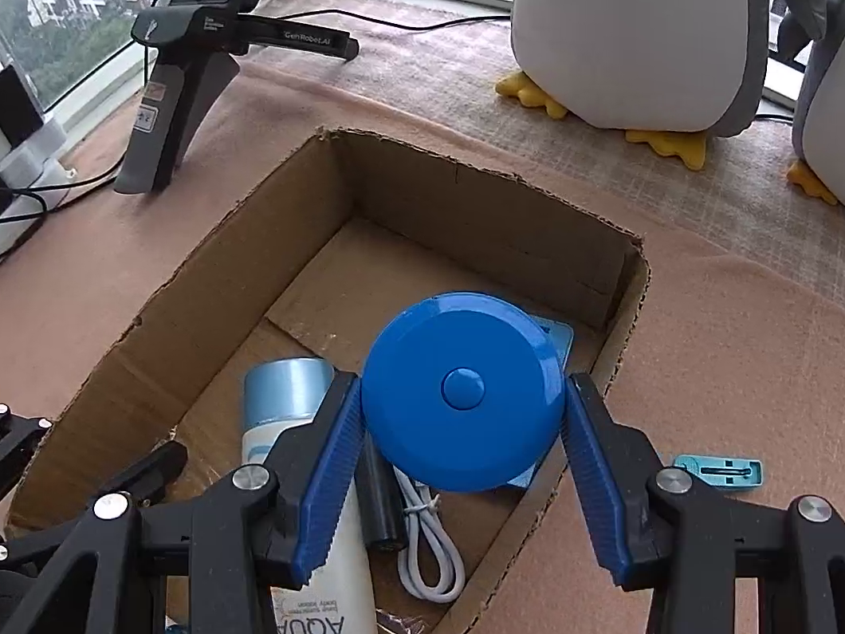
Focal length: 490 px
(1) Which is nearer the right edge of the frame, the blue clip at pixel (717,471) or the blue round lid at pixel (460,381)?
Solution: the blue clip
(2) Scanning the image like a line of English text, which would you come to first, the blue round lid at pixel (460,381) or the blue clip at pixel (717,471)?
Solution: the blue round lid
